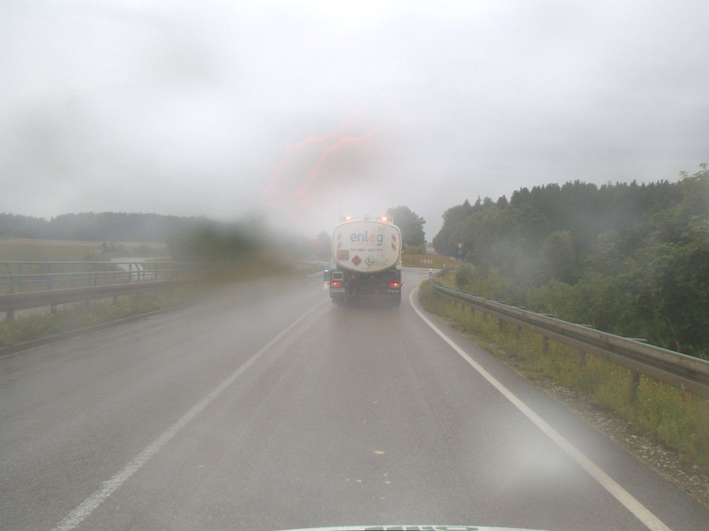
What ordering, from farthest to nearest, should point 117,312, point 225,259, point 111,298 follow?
point 225,259
point 111,298
point 117,312

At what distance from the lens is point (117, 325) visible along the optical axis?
55.4 feet

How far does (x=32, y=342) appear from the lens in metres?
12.7

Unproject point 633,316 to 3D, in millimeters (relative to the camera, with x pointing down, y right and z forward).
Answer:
(1029, 5877, 14882)

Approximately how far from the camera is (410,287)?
24.0m

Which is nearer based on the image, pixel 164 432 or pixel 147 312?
pixel 164 432

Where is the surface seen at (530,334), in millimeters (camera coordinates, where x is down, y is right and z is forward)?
(1112, 2986, 12034)

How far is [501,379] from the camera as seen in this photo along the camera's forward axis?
9.58 metres

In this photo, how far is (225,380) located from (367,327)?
14.9m

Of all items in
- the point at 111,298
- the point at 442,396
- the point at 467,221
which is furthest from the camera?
the point at 467,221

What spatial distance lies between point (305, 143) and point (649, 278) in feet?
41.4

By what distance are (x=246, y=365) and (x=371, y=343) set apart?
1356 cm

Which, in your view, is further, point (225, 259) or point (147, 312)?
point (225, 259)

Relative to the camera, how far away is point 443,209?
23.7 m

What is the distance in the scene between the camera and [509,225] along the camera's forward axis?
47291 mm

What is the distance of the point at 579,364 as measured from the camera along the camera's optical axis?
9.91 m

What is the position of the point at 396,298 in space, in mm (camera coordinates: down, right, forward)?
(1077, 1402, 23978)

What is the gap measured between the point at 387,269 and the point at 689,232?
1135 centimetres

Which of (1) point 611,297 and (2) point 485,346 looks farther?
(1) point 611,297

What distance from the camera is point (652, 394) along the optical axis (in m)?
7.86

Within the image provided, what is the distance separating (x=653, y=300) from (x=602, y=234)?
1.88 m

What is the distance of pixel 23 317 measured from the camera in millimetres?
14288

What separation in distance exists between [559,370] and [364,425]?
480cm
